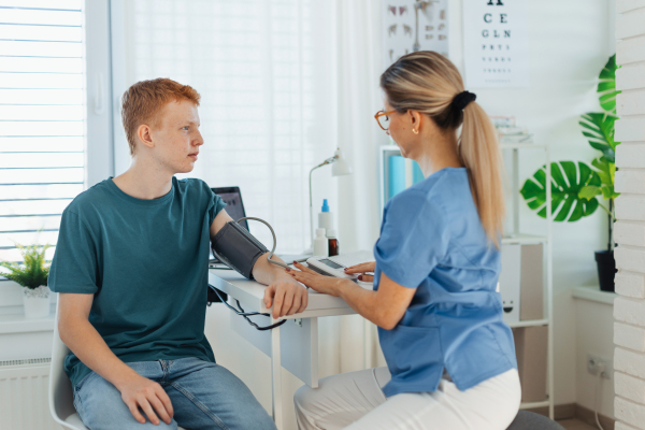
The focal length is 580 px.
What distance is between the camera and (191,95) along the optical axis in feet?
5.01

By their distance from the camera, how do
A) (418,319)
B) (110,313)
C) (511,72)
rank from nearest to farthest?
(418,319) → (110,313) → (511,72)

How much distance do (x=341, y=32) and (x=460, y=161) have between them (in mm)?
1303

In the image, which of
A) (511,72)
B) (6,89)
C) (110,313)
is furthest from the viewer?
(511,72)

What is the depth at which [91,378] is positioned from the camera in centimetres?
131

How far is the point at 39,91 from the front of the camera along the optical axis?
222cm

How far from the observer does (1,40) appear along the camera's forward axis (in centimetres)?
217

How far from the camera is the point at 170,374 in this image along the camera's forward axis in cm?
137

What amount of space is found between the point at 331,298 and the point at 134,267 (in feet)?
1.64

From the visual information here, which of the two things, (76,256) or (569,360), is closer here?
(76,256)

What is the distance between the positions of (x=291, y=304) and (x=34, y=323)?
1239 millimetres

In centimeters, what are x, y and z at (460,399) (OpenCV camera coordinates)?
(26, 35, 110)

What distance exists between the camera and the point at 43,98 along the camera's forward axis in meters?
2.23

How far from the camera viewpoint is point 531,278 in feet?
8.08

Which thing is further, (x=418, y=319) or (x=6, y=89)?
(x=6, y=89)

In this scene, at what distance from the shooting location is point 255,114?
91.9 inches

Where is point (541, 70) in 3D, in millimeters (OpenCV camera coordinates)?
(1025, -678, 2713)

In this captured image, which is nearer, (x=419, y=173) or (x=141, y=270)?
(x=141, y=270)

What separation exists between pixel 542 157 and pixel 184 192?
1818 millimetres

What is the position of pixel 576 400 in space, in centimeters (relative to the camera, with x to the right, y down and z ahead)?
(123, 90, 281)

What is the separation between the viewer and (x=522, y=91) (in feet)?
8.84

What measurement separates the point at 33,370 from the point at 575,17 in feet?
8.98

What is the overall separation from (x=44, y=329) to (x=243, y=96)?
1142mm
